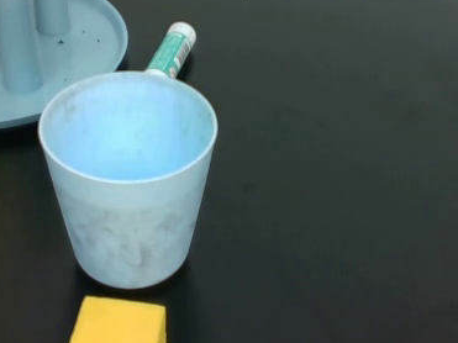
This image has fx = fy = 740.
How long is the cup at (127, 137) please? Answer in a sentence. Answer: Physically, the cup at (127, 137) is about 10.0cm in length.
How wide does the cup at (127, 137) measure? Answer in a sentence. Answer: The span of the cup at (127, 137) from edge to edge is 6.9cm.
For this image, determine the depth of the cup at (127, 137). Answer in a sentence. Answer: The depth of the cup at (127, 137) is 36.6cm.
